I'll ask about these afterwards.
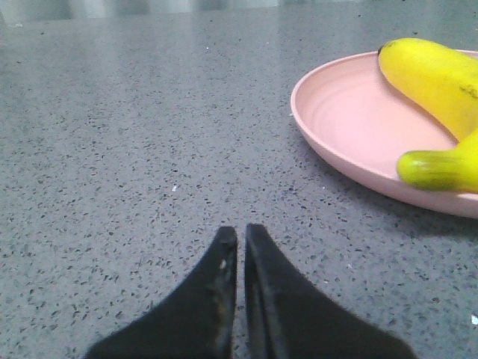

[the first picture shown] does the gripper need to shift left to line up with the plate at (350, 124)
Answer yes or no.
no
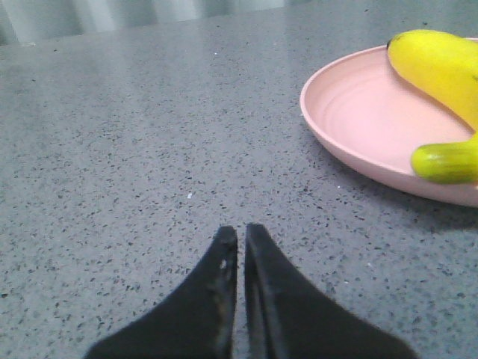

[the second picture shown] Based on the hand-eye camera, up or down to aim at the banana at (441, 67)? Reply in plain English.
In the wrist camera image, pointing straight at the banana at (441, 67) requires the gripper to move up.
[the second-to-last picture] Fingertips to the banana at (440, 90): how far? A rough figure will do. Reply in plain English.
Distance from the fingertips to the banana at (440, 90): 19 cm.
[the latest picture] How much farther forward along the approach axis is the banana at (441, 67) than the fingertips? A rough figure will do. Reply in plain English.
Only counting the approach direction, the banana at (441, 67) is forward of the fingertip plane by 14 cm.
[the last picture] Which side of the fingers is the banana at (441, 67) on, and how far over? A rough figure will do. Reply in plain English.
The left/right gap between the gripper fingers and the banana at (441, 67) measures 13 cm to the right.
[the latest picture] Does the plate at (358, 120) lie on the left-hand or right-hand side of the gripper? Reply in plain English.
To center on the plate at (358, 120), the arm must translate right.
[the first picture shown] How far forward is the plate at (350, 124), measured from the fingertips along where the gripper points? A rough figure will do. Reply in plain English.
The gripper's remaining advance to be level with the plate at (350, 124) is 16 cm.
